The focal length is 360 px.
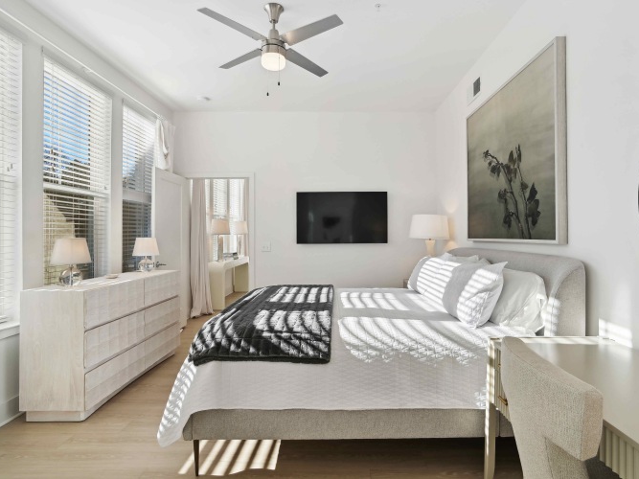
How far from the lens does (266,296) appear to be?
308 cm

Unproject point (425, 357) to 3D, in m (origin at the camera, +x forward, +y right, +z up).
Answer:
(1.85, 0.56, -0.62)

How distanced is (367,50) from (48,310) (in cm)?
319

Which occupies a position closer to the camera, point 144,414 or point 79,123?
point 144,414

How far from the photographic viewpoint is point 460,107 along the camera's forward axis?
3.81m

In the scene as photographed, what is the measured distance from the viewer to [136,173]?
13.8ft

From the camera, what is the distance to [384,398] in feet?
5.99

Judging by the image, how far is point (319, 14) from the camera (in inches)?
106

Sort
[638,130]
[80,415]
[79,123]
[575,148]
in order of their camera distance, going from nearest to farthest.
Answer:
[638,130]
[575,148]
[80,415]
[79,123]

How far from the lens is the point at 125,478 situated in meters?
1.91

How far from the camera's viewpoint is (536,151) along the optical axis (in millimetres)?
2341

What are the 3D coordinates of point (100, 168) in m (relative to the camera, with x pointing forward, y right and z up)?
(3.58, -2.08, 0.68)

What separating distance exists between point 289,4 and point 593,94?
6.68 ft

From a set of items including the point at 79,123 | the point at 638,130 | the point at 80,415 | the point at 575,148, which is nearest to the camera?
the point at 638,130

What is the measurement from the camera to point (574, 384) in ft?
2.27

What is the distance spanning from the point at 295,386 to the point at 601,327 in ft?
5.42

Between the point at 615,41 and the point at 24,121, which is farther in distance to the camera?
the point at 24,121

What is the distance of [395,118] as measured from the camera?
4.80 metres

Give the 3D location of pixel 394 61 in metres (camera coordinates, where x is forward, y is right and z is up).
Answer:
(3.39, 0.72, 1.70)

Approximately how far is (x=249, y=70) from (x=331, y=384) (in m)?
3.12

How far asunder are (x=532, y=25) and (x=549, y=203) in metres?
1.28

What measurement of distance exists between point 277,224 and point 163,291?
1.78 m

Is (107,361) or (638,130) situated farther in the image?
(107,361)
